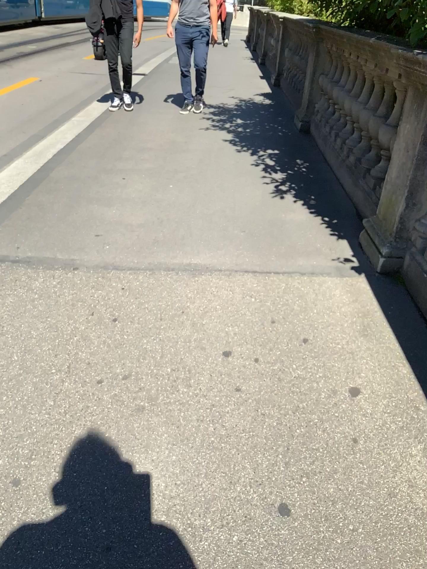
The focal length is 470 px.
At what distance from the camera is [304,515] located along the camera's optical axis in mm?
1340

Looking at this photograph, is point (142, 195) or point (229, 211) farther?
point (142, 195)

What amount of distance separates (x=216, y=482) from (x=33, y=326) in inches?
42.6

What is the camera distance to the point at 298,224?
122 inches

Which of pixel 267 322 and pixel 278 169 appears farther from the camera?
pixel 278 169

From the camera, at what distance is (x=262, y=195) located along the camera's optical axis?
354 cm

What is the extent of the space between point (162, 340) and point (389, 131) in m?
2.12

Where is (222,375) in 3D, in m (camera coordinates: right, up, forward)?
(0.03, -0.36, 1.84)

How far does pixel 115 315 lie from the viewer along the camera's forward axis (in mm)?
2150

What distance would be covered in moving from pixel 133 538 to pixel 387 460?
82 centimetres

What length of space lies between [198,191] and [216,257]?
1.10 metres

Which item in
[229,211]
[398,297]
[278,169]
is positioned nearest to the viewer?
[398,297]

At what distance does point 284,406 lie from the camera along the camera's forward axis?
5.59 ft

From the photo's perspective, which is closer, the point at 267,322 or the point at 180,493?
the point at 180,493

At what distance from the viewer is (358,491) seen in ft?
4.64

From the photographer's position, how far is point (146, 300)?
89.6 inches

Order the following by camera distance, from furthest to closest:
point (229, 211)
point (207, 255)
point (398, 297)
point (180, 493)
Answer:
point (229, 211) > point (207, 255) > point (398, 297) > point (180, 493)

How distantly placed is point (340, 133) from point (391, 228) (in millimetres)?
1775

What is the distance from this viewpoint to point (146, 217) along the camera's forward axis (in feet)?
10.2

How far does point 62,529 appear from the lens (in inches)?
50.6

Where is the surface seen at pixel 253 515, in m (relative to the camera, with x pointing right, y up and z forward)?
(0.11, -0.65, 1.33)

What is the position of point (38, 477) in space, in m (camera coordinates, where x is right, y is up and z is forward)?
(-0.53, -0.58, 1.42)

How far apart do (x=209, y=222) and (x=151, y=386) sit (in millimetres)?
1549
